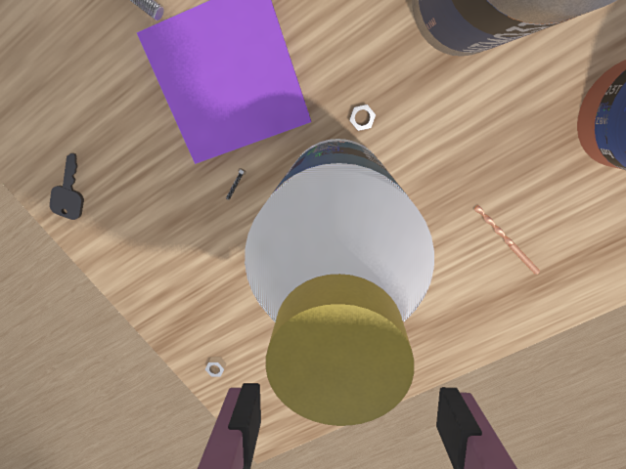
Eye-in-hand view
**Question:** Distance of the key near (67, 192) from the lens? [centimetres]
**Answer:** Roughly 23.6 cm.

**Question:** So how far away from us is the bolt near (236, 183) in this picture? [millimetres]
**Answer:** I'd estimate 226 mm.

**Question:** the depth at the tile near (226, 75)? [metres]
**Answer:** The depth is 0.205 m.

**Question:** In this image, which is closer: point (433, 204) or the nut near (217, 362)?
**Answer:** Pretty sure it's point (433, 204).

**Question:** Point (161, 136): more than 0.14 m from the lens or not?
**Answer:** Yep.

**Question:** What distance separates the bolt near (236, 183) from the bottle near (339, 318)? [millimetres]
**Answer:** Around 173 mm.

